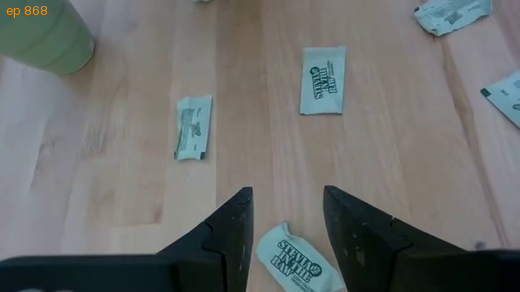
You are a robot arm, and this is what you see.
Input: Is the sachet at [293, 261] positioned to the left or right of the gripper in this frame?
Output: right
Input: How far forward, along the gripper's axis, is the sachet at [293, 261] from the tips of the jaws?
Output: 1.7 in
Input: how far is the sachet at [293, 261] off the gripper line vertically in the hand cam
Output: 3.0 in down
